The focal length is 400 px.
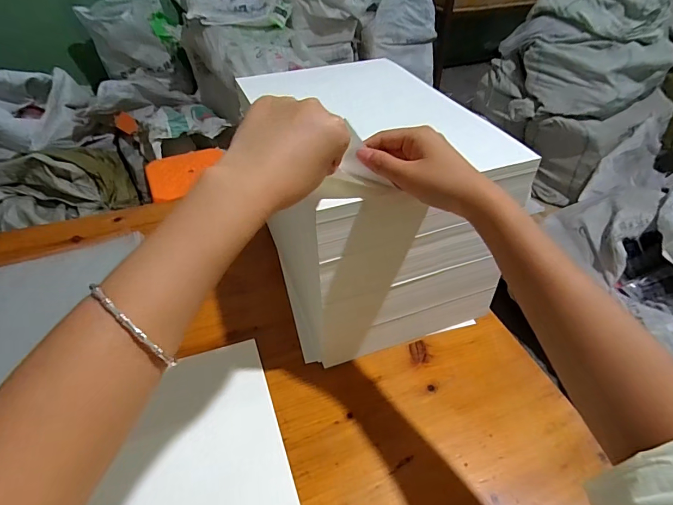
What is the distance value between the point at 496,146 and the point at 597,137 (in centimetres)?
153.8

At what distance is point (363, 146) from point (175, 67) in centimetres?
233.6

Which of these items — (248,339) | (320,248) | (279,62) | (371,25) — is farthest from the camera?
(371,25)

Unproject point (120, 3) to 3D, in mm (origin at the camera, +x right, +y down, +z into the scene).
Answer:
(-1077, -1243, 1977)

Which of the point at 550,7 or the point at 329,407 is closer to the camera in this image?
the point at 329,407

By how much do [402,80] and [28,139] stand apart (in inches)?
73.53

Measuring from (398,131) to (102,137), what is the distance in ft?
6.584

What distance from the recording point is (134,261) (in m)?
0.211

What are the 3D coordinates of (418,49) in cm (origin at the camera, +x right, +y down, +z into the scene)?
(51.8, -127.3, 248.7)

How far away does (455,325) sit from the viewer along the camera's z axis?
0.605 metres

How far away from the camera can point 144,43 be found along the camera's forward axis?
2075mm

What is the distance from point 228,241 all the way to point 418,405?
37.9cm

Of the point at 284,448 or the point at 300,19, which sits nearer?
the point at 284,448

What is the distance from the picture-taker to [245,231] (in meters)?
0.243

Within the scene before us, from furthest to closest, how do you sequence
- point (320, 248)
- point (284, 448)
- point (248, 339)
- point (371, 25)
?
point (371, 25)
point (248, 339)
point (284, 448)
point (320, 248)

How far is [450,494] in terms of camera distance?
17.02 inches

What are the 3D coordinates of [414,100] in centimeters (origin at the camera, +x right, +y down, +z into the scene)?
(11.6, -22.6, 58.9)

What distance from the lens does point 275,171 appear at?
258mm

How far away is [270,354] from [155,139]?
4.299 ft

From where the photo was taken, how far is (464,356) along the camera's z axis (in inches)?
22.19

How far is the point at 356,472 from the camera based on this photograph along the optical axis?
1.465 ft

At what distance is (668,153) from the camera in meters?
2.053
